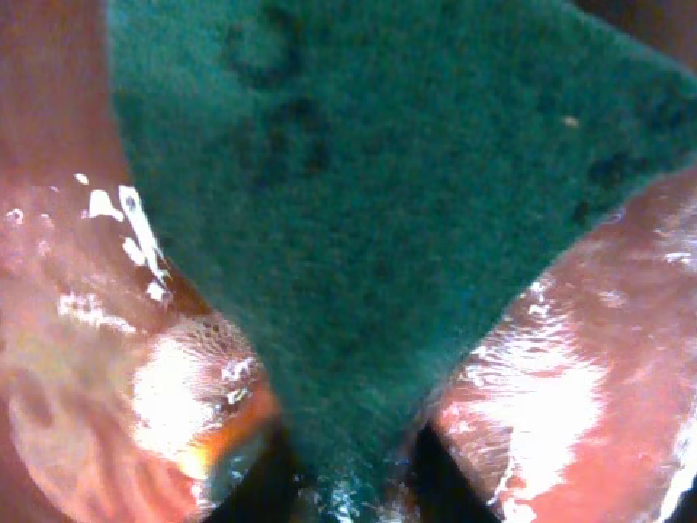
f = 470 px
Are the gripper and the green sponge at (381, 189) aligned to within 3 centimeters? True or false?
false
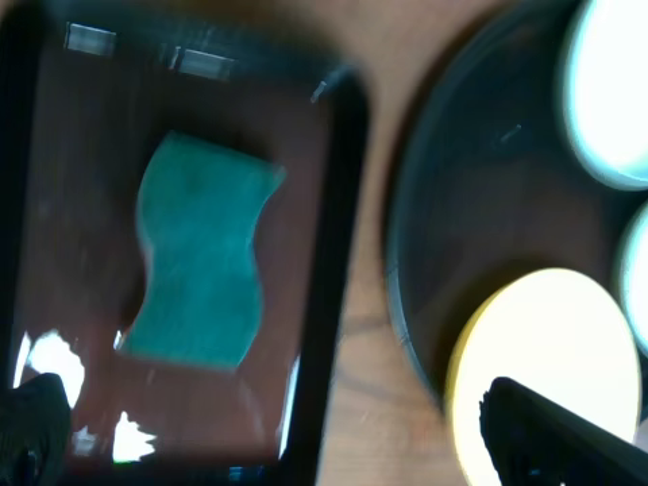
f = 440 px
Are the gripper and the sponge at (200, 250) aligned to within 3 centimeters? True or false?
false
